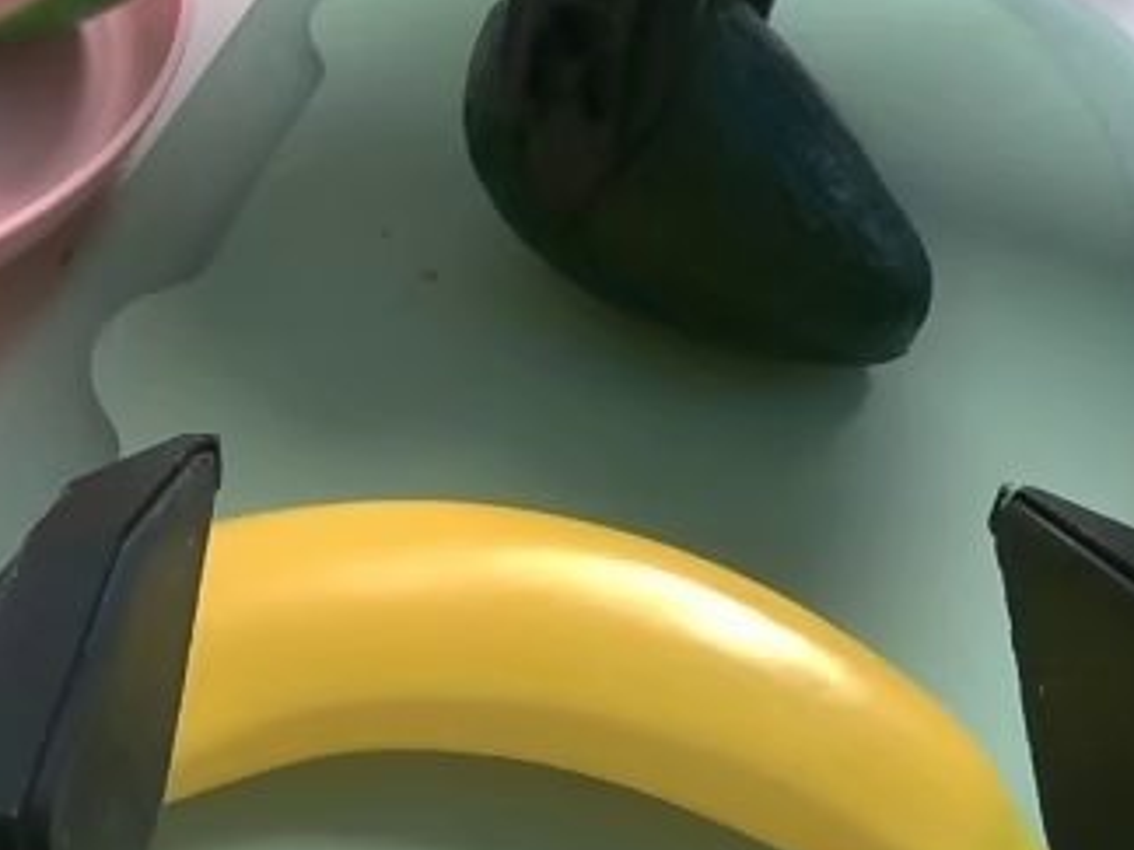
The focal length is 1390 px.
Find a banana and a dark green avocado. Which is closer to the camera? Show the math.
Banana: pixel (449, 627), depth: about 18.9 cm
Dark green avocado: pixel (740, 225), depth: about 23.7 cm
Comparison: 18.9 < 23.7
Closer to the camera: banana
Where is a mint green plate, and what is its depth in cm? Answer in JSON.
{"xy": [302, 285], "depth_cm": 25.9}
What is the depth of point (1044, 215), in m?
0.308
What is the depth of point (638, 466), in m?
0.248
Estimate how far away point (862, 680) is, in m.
0.197
